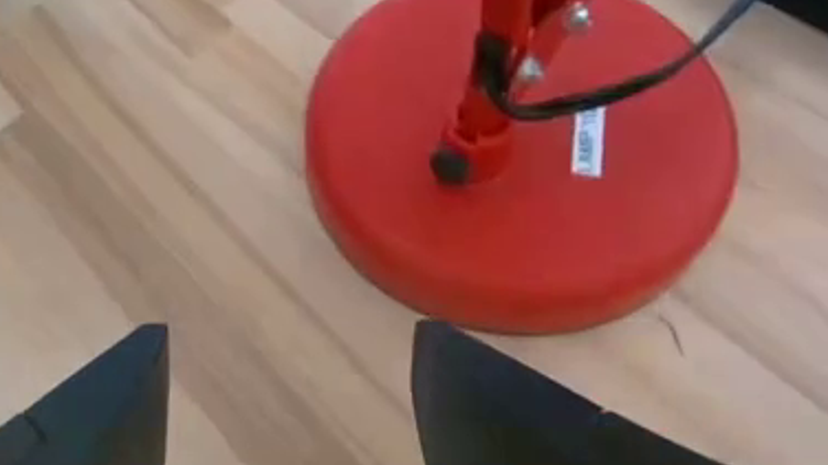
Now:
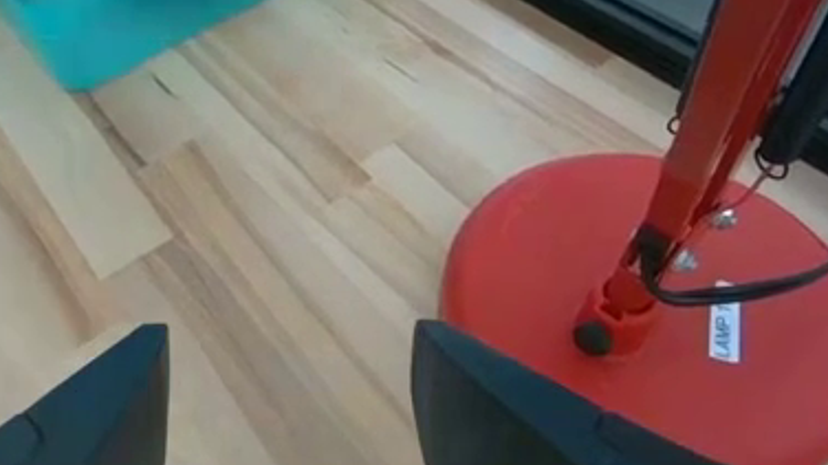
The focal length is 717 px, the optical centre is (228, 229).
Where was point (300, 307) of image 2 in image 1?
[161, 171]
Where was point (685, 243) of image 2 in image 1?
[530, 50]
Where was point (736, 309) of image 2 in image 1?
[600, 119]
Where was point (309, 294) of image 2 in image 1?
[170, 156]
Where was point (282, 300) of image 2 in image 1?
[142, 166]
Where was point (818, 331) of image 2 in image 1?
[680, 134]
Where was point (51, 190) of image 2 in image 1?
out of view
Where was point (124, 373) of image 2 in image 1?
on the gripper
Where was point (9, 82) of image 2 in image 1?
out of view
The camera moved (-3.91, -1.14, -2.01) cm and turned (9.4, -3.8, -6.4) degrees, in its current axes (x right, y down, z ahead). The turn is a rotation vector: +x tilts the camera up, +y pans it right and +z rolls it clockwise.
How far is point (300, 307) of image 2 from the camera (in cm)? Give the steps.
Same point in image 1: (161, 171)
Lens distortion: small
With the camera's turn undone = (161, 171) rotated by (-9.4, 3.8, 6.4) degrees = (209, 284)
Disparity in x = 209 - 300 = -91 px
Pixels from centre = 209 - 228 = -19 px
Depth = (focal length * move right - pixels from centre * move ahead) / disparity = (717 * (-3.91) - (-19) * (-2.01)) / (-91) = (-2803.47 - 38.19) / (-91) = -2841.66 / (-91) = 31.2 cm
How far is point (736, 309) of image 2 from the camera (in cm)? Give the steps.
Same point in image 1: (600, 119)
Lens distortion: small
With the camera's turn undone = (600, 119) rotated by (-9.4, 3.8, 6.4) degrees = (663, 281)
Disparity in x = 663 - 736 = -73 px
Pixels from centre = 663 - 228 = 435 px
Depth = (focal length * move right - pixels from centre * move ahead) / disparity = (717 * (-3.91) - 435 * (-2.01)) / (-73) = (-2803.47 - (-874.35)) / (-73) = -1929.12 / (-73) = 26.4 cm
